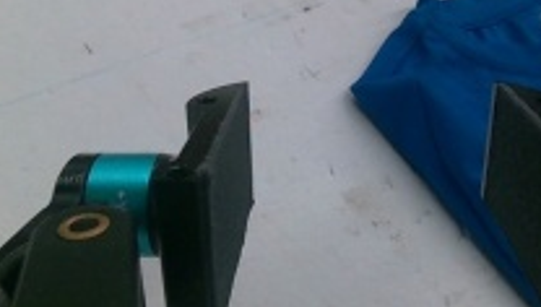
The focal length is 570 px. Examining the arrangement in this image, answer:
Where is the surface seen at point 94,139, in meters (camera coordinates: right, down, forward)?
(-0.055, -0.005, 0.184)

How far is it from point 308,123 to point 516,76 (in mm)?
108

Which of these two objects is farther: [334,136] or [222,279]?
[334,136]

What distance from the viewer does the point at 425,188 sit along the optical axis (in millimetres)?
198

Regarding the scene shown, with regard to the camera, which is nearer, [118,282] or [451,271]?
[118,282]

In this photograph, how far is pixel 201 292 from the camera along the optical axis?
0.084 meters

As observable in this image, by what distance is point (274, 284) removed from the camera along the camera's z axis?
164 millimetres

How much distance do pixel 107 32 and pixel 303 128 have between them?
0.082m

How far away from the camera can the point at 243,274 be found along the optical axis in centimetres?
16.5

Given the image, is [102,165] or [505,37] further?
[505,37]

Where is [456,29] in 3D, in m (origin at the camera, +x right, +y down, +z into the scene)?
(0.084, -0.056, 0.246)

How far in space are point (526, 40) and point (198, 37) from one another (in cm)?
15.8

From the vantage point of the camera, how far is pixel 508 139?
0.102 m

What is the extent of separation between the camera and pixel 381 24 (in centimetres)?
25.5

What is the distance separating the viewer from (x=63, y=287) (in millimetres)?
64

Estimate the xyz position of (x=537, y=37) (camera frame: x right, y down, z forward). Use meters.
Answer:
(0.132, -0.057, 0.265)

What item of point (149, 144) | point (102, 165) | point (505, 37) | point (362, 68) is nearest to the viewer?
point (102, 165)

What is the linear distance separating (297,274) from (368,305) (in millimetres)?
22

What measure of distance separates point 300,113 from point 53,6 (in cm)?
10.2

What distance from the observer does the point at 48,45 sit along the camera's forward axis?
0.204 m

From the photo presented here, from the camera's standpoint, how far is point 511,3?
284 mm

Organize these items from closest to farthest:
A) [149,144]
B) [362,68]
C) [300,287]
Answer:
[300,287], [149,144], [362,68]

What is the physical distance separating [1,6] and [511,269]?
20.0 cm
